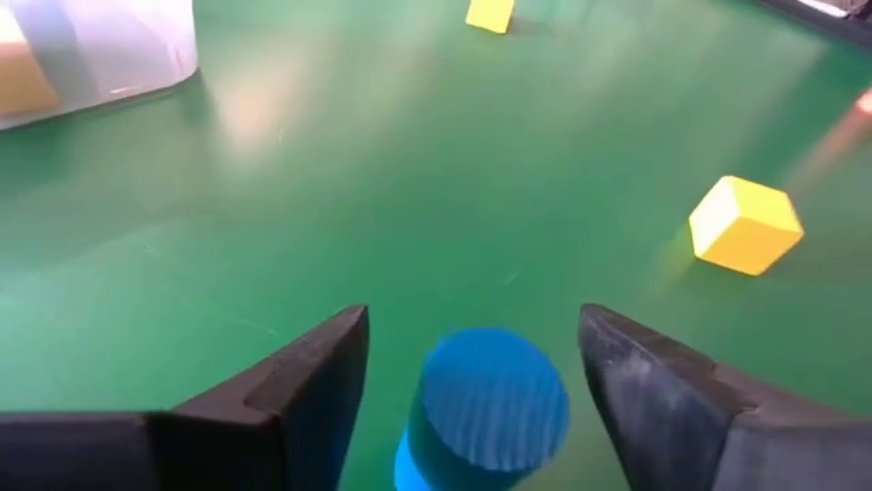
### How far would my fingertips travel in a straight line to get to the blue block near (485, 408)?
Distance is 3.4 cm.

